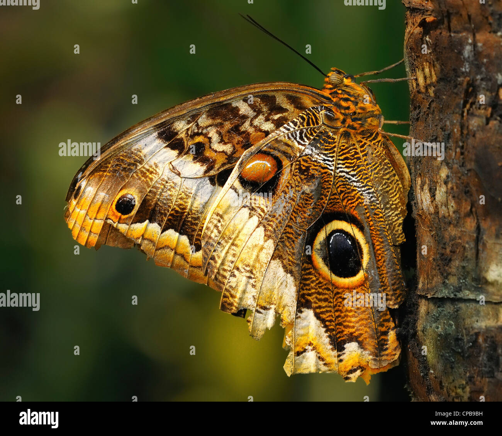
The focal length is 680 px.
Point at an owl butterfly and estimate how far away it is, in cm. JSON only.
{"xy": [265, 214], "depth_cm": 16.8}
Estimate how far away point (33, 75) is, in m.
0.21
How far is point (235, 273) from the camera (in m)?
0.17
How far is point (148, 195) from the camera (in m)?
0.17
